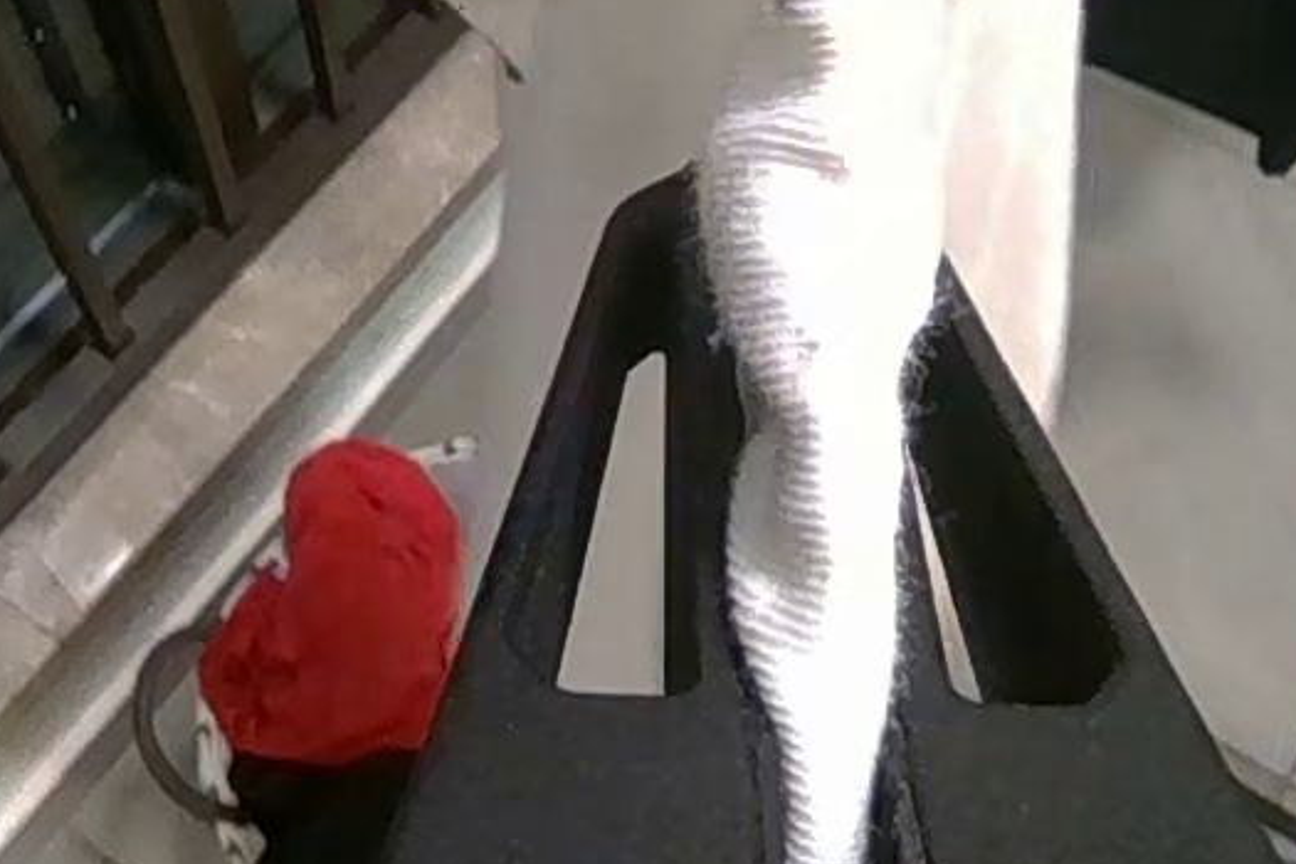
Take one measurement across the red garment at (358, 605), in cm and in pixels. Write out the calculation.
Physical size ≈ 19.2 cm
Opposite edges: (283, 759), (425, 472)
Size in pixels = √((425 - 283)² + (759 - 472)²) = 320 px
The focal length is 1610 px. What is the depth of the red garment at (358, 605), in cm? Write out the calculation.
Depth = focal length × physical size / size in pixels = 1610 × 19.2 / 320 = 96.6 cm
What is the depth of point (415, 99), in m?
1.261
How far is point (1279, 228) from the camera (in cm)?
150.1
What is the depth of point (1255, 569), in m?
1.337
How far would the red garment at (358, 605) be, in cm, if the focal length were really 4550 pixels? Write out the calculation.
Depth = focal length × physical size / size in pixels = 4550 × 19.2 / 320 = 273.0 cm
